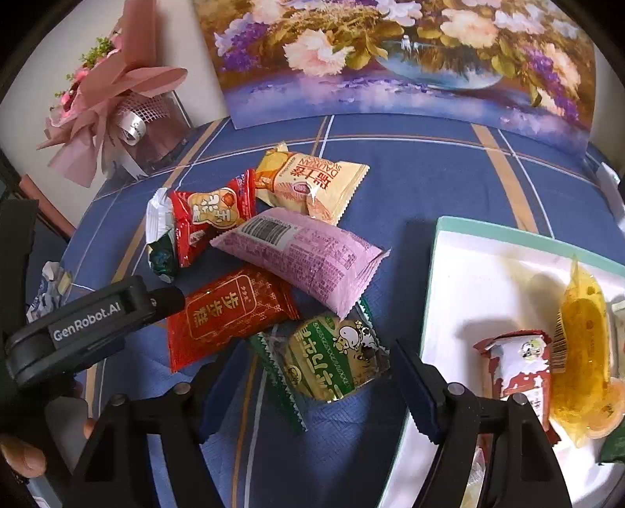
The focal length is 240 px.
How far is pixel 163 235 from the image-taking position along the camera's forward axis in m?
0.166

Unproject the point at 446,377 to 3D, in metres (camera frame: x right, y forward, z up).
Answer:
(0.080, 0.113, -0.072)

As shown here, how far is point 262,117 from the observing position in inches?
12.66

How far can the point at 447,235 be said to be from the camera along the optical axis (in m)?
0.146

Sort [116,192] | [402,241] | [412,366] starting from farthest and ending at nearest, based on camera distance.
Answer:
[116,192]
[402,241]
[412,366]

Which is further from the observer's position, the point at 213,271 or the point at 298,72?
the point at 298,72

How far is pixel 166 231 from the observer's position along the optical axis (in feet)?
0.555

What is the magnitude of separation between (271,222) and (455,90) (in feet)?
0.964

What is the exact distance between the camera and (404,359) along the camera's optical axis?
79 mm

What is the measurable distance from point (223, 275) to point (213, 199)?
0.063m

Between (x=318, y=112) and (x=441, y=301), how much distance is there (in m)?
0.293

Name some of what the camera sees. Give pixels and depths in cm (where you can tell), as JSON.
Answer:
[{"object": "yellow jelly pouch", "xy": [583, 352]}, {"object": "brown-and-white packet", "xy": [520, 364]}, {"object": "white tray", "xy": [461, 274], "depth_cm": 14.4}]

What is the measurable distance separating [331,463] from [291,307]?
10.7cm

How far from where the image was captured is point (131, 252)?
251 mm

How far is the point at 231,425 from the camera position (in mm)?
127

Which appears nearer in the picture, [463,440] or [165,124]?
[463,440]

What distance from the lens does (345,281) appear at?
130 millimetres

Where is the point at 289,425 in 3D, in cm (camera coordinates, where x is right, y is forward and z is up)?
(-1.5, 12.2, -10.6)
